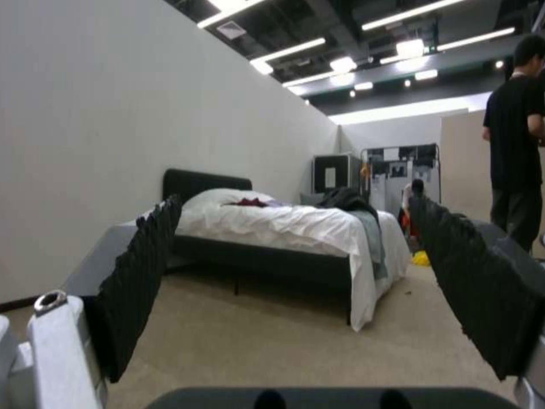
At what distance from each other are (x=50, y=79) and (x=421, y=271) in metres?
3.662

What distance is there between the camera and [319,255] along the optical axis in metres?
1.847

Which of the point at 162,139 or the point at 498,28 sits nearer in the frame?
the point at 162,139

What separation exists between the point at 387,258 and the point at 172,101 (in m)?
2.319

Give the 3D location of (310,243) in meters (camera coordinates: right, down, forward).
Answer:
(0.260, 0.199, 1.877)

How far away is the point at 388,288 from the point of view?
227.7 centimetres

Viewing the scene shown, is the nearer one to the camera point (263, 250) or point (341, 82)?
point (263, 250)

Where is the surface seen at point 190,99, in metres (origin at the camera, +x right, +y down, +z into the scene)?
(-0.885, -0.854, 3.007)

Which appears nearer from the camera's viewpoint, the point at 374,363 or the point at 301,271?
the point at 374,363

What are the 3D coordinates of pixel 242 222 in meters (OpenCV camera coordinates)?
(-0.234, 0.103, 2.195)

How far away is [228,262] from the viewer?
229.0 centimetres

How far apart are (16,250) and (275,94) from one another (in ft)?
11.245

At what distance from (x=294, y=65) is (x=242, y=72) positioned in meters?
4.445

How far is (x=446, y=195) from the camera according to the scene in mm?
4789

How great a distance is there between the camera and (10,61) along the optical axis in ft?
6.001

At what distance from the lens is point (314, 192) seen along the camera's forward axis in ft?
17.661

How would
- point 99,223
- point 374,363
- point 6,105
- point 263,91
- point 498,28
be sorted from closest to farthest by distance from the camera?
point 374,363
point 6,105
point 99,223
point 263,91
point 498,28

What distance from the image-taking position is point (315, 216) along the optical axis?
1.921m

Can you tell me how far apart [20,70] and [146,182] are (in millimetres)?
1027

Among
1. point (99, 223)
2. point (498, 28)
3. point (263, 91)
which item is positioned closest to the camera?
point (99, 223)

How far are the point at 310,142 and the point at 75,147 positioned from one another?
392.2 centimetres

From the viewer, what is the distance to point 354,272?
65.81 inches

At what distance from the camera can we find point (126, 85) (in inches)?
96.32
